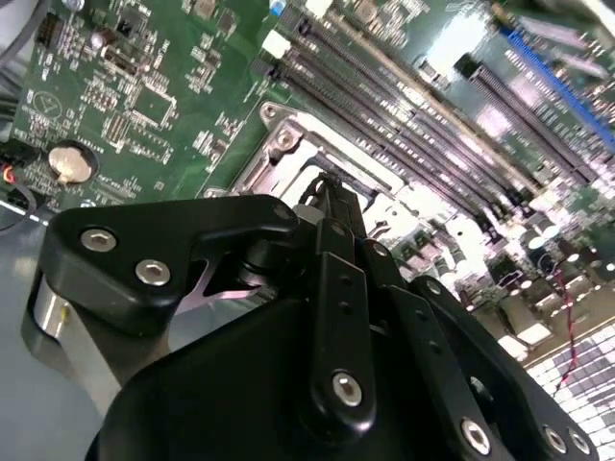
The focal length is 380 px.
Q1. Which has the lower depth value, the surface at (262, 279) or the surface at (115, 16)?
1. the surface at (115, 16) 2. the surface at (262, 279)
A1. 2

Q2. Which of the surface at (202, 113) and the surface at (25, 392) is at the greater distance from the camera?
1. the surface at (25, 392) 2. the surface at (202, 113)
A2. 1

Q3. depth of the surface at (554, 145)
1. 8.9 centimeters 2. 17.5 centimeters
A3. 2

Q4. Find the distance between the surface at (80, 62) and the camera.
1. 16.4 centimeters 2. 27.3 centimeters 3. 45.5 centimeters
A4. 1

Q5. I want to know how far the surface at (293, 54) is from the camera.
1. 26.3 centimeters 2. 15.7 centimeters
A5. 2

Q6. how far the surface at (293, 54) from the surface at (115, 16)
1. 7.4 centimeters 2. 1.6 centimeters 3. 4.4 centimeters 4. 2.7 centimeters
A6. 1

